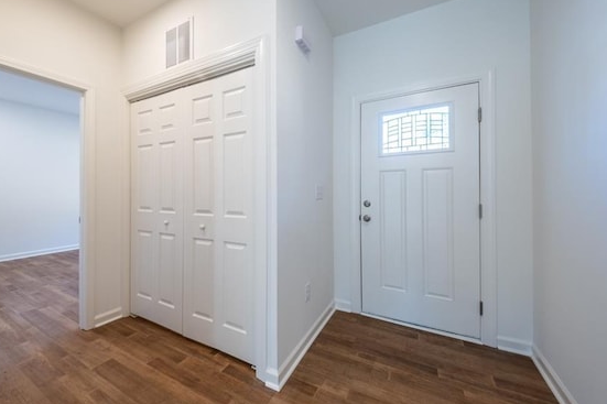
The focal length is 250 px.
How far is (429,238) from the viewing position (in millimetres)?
2133

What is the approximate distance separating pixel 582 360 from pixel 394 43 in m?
2.41

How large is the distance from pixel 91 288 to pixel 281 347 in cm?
171

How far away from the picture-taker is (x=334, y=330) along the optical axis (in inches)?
83.4

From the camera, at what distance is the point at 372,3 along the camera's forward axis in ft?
6.56

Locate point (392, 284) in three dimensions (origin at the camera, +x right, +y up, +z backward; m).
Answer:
(0.78, -0.73, -2.28)

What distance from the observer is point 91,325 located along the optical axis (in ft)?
6.46

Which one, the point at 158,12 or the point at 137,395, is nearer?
the point at 137,395

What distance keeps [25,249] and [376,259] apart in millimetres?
5790

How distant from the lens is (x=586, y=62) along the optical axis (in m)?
1.27

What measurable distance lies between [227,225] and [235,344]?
2.68 feet

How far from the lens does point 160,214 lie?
2.02m

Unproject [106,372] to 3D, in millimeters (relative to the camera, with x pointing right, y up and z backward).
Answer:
(-1262, -1080, -1515)

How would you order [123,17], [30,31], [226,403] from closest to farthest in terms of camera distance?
[226,403], [30,31], [123,17]

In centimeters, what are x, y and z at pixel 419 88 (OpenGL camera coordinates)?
(95, 96, -210)

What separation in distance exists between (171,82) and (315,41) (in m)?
1.22

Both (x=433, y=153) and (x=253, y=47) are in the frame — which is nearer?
(x=253, y=47)

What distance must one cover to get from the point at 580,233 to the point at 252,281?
177cm

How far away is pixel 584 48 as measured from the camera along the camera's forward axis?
128 cm

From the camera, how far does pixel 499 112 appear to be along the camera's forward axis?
6.21 ft

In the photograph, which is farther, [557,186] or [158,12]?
[158,12]

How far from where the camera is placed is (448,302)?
209cm

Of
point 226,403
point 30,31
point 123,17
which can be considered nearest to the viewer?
point 226,403
